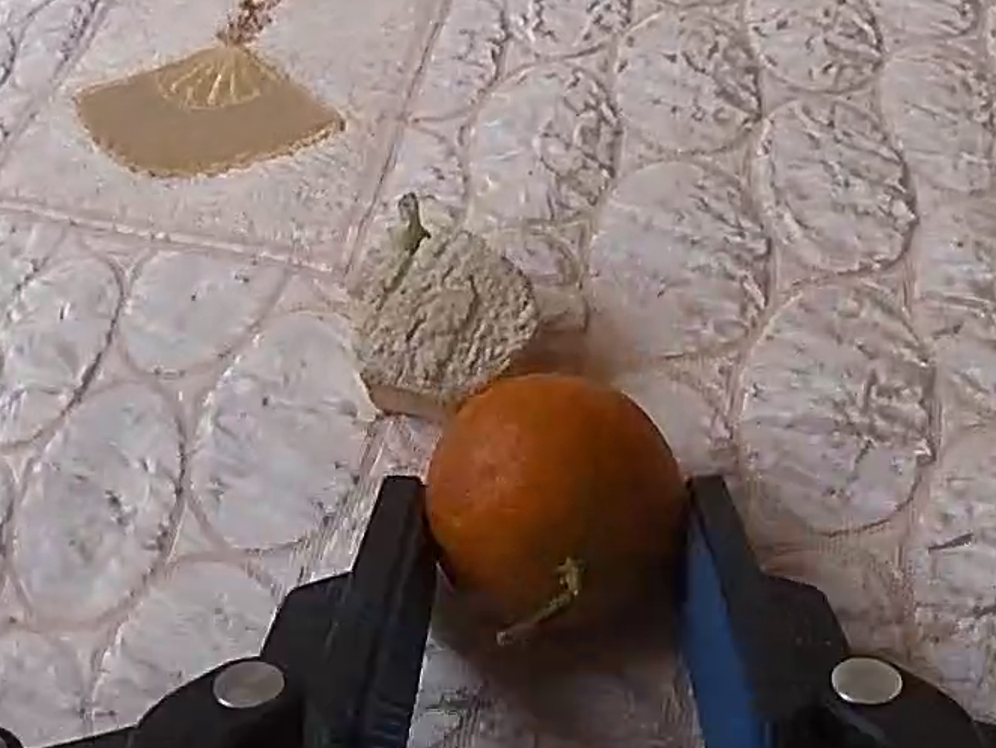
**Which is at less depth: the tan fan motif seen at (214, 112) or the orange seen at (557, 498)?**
Closer: the orange

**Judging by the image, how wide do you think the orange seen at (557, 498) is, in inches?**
Looks like 1.2 in.

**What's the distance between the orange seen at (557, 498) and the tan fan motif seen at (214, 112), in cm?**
~13.5 cm

